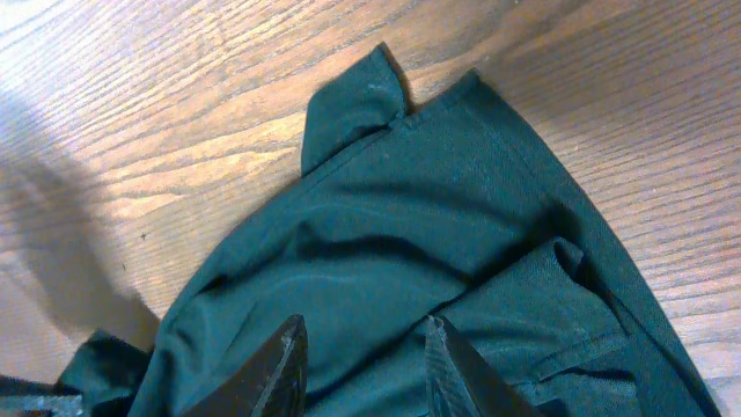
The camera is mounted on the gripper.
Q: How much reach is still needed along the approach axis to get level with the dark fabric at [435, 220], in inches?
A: 4.8 in
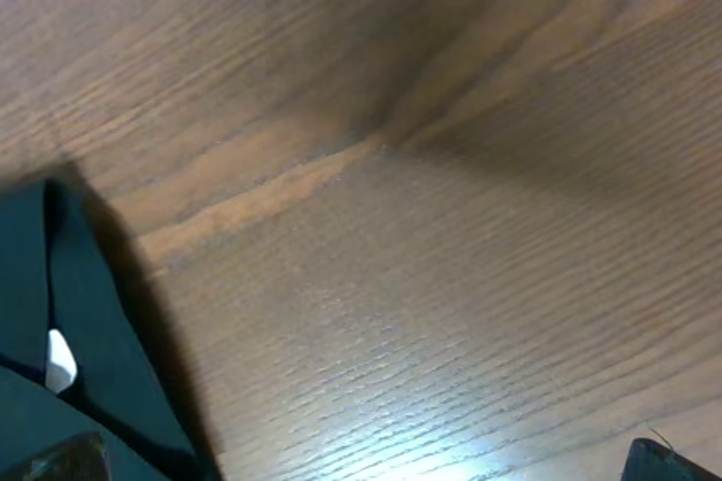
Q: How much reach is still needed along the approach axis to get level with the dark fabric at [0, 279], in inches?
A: 6.1 in
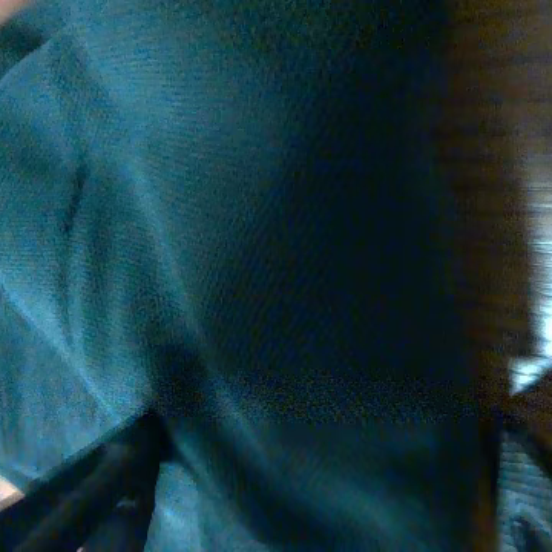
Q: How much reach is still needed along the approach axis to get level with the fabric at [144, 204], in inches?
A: 0.4 in
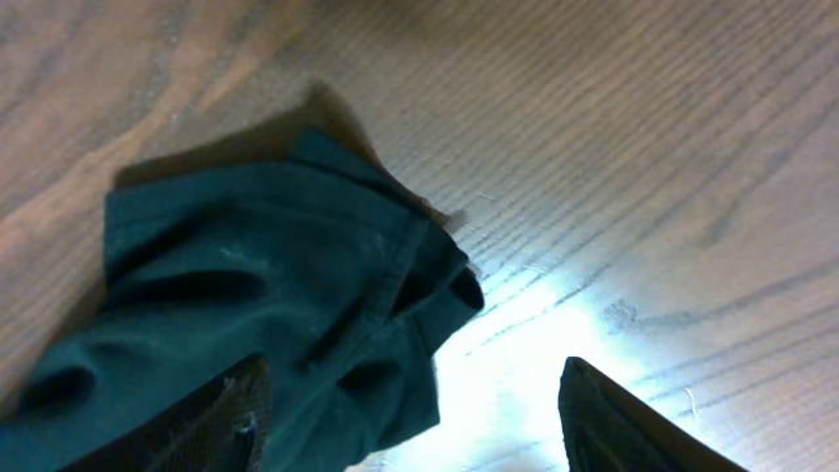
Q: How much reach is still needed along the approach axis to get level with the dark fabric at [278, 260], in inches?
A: 3.9 in
